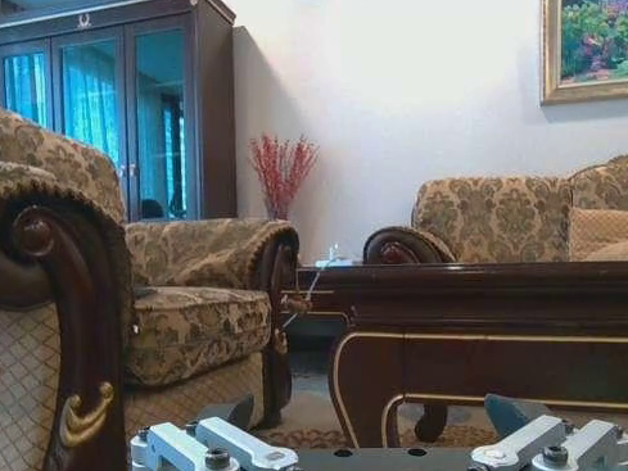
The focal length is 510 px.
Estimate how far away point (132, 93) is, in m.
2.830
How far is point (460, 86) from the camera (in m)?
2.731
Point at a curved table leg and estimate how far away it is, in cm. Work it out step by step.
Pixel: (367, 366)
Opposite edges: (330, 389), (400, 389)
Size in pixels = 400 − 330 = 70 px
Actual size ≈ 10.8 cm
Depth = focal length × actual size / size in pixels = 510 × 10.8 / 70 = 78.7 cm
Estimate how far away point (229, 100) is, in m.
3.032
